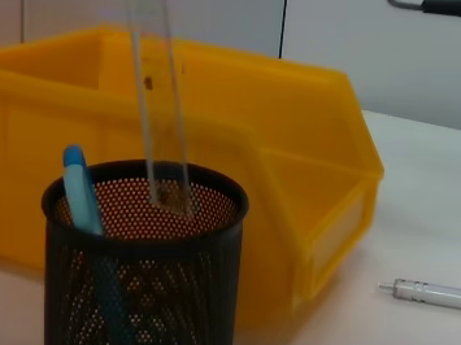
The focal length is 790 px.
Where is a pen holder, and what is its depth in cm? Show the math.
Pixel: (138, 296)
Opposite edges: (46, 283), (236, 283)
Apparent span = 236 − 46 = 190 px
Real span ≈ 7.5 cm
Depth = focal length × real span ÷ apparent span = 790 × 7.5 ÷ 190 = 31.2 cm
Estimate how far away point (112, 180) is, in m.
0.361
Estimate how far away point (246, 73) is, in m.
0.519
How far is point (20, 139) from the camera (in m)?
0.436
